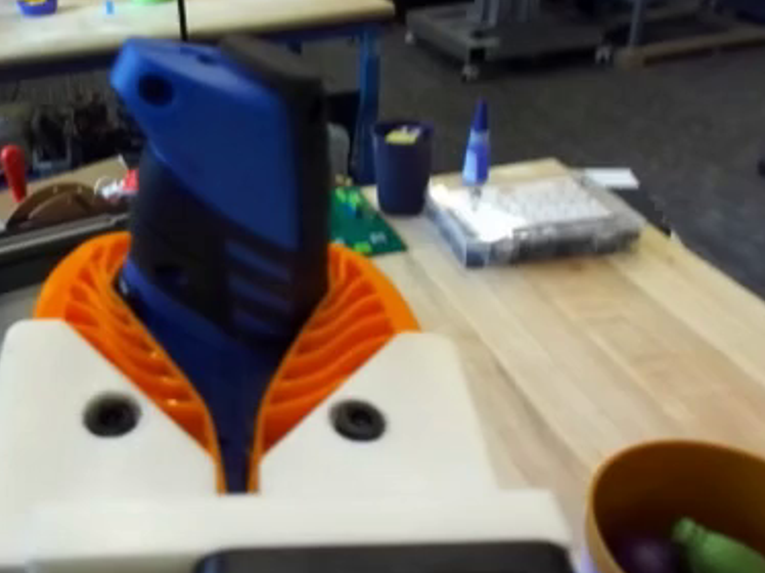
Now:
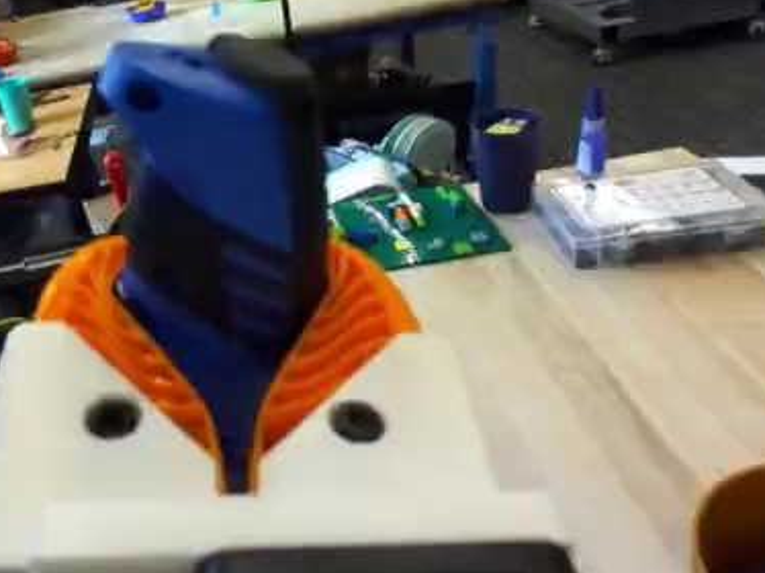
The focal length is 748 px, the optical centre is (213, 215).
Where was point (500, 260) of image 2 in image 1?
[397, 260]
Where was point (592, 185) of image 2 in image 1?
[479, 191]
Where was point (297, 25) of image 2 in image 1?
[192, 29]
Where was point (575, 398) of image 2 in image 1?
[470, 387]
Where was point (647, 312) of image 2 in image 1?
[529, 308]
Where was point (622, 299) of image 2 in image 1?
[508, 297]
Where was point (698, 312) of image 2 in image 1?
[573, 308]
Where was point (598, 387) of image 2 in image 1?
[490, 377]
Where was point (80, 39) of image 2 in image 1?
out of view
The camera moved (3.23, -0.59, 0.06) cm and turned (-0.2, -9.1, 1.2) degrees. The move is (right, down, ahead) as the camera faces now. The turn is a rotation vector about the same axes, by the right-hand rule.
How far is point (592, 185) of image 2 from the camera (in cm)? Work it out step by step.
In image 1: (479, 191)
Lens distortion: small
With the camera's turn undone = (479, 191) rotated by (0.2, 9.1, -1.2) degrees = (621, 179)
Disparity in x = 621 - 592 = 29 px
Pixels from centre = 621 - 213 = 408 px
Depth = (focal length * move right - pixels from centre * move ahead) / disparity = (748 * 3.23 - 408 * 0.06) / 29 = (2416.04 - 24.48) / 29 = 2391.56 / 29 = 82.5 cm
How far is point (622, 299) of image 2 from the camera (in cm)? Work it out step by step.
In image 1: (508, 297)
Lens distortion: small
With the camera's turn undone = (508, 297) rotated by (0.2, 9.1, -1.2) degrees = (657, 293)
Disparity in x = 657 - 622 = 35 px
Pixels from centre = 657 - 213 = 444 px
Depth = (focal length * move right - pixels from centre * move ahead) / disparity = (748 * 3.23 - 444 * 0.06) / 35 = (2416.04 - 26.64) / 35 = 2389.4 / 35 = 68.3 cm
